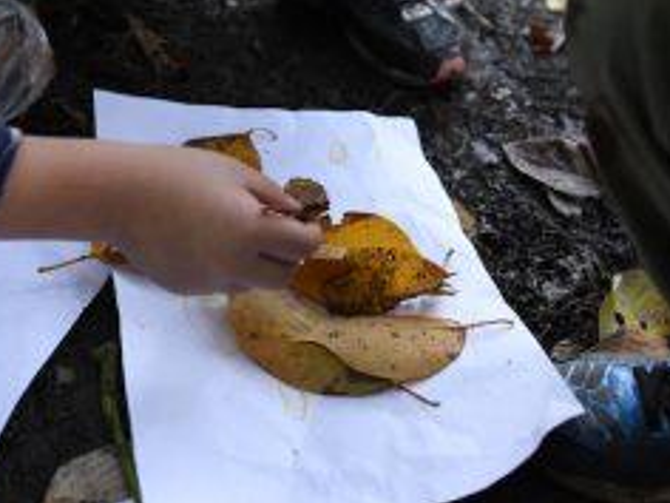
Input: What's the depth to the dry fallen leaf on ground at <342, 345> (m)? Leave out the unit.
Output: 1.17
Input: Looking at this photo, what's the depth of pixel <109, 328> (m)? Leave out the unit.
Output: 1.21
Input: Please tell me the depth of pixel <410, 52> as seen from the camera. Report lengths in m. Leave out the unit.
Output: 1.42
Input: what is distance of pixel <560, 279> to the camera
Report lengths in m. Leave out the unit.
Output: 1.30
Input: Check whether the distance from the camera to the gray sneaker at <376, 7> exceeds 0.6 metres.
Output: Yes
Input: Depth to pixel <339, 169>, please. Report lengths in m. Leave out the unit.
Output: 1.33
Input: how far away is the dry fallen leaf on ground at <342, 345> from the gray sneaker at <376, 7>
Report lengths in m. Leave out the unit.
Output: 0.36
